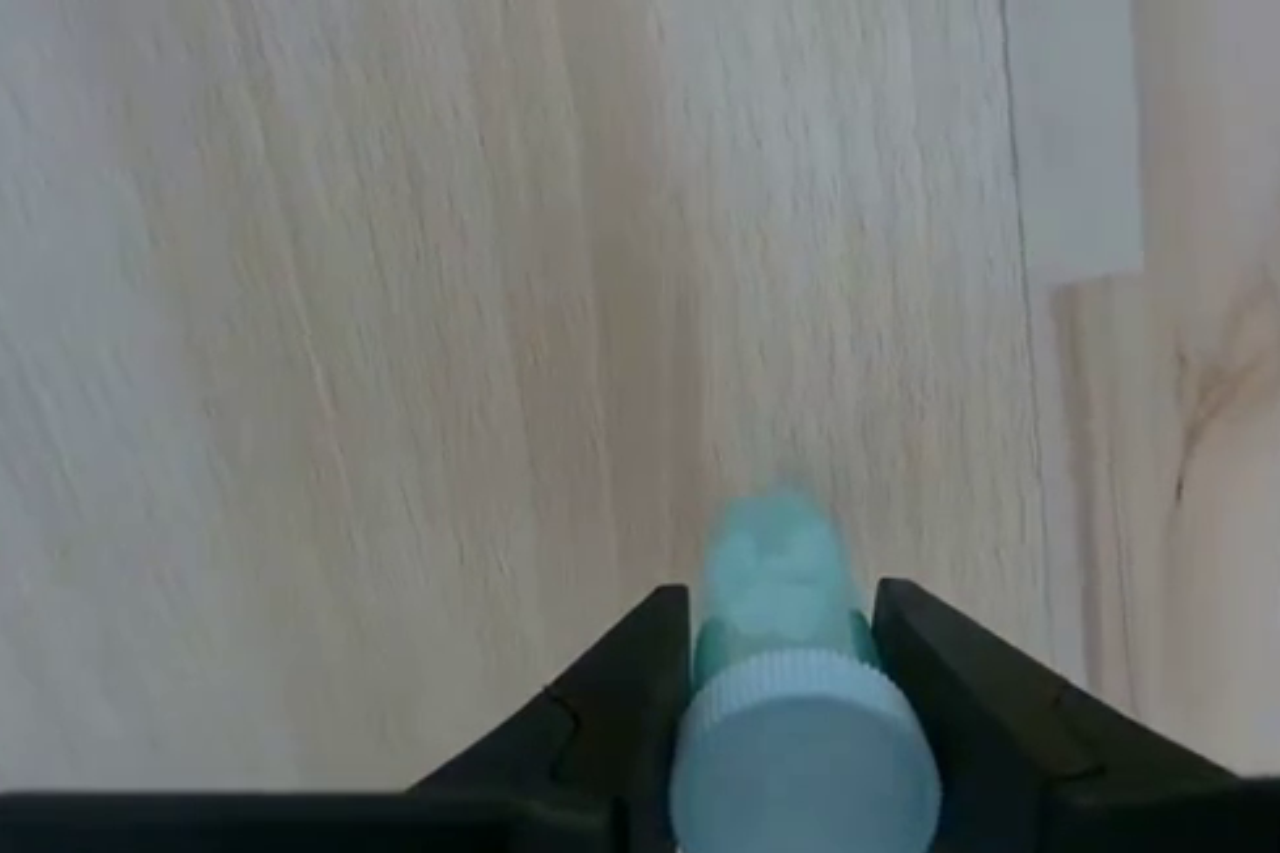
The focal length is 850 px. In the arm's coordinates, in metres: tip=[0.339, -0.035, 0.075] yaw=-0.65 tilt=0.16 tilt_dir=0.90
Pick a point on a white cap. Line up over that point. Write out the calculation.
White cap: at (802, 783)
Spot straight below the gripper: (779, 620)
Offset right in the image ≈ -0.001 m
Offset up in the image ≈ -0.004 m
Image right, in the arm's axes = (cos(yaw), sin(yaw)) = (cos(-0.65), sin(-0.65)) = (0.796, -0.605)
Image up, in the arm's axes = (-sin(yaw), cos(yaw)) = (0.605, 0.796)
Move = offset right × image right + offset up × image up = -0.001 × (0.796, -0.605) + (-0.004) × (0.605, 0.796) = (-0.003, -0.003) m
New position = tip + move = (0.339, -0.035) + (-0.003, -0.003) = (0.336, -0.038) m
Distance to move = √((-0.003)² + (-0.003)²) = 0.004 m
Lined up before moving (within 0.02 m)? 0.004 < 0.02, so yes
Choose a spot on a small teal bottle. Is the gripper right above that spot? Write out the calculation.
Small teal bottle: at (778, 603)
Spot straight below the gripper: (779, 620)
Offset right in the image ≈ 0.000 m
Offset up in the image ≈ 0.005 m
Image right, in the arm's axes = (cos(yaw), sin(yaw)) = (cos(-0.65), sin(-0.65)) = (0.796, -0.605)
Image up, in the arm's axes = (-sin(yaw), cos(yaw)) = (0.605, 0.796)
Move = offset right × image right + offset up × image up = 0.000 × (0.796, -0.605) + 0.005 × (0.605, 0.796) = (0.003, 0.004) m
New position = tip + move = (0.339, -0.035) + (0.003, 0.004) = (0.342, -0.031) m
Distance to move = √(0.003² + 0.004²) = 0.005 m
Lined up (within 0.02 m)? 0.005 < 0.02, so yes
